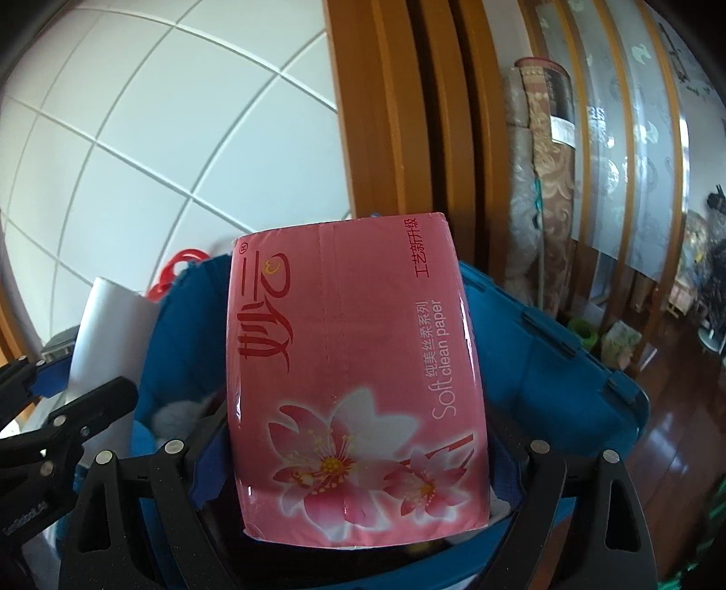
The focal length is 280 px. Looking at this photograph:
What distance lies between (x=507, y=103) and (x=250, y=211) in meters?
0.857

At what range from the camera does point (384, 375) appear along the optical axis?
0.081 metres

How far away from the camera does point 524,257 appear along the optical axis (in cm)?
80.6

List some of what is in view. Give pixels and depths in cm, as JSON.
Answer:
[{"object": "pink tissue pack", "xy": [356, 377], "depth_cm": 8.1}]

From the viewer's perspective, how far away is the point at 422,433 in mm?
76

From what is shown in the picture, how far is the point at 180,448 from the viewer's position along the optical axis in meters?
0.066

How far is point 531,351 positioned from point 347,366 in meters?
0.191

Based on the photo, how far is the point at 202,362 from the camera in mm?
389

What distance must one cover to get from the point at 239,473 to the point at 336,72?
0.751 metres

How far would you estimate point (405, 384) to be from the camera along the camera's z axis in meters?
0.080

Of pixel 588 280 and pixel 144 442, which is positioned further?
pixel 588 280

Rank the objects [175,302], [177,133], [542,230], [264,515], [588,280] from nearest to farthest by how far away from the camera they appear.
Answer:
[264,515] < [175,302] < [177,133] < [542,230] < [588,280]

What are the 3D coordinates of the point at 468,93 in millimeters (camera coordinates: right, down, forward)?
(308, -599, 559)

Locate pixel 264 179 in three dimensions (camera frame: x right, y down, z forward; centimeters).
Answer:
(-25.1, -35.0, 66.9)

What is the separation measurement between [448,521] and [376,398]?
0.162 feet

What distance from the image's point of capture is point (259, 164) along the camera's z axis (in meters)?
0.646

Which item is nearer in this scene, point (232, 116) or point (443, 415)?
point (443, 415)

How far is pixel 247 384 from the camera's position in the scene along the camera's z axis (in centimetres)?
8.2
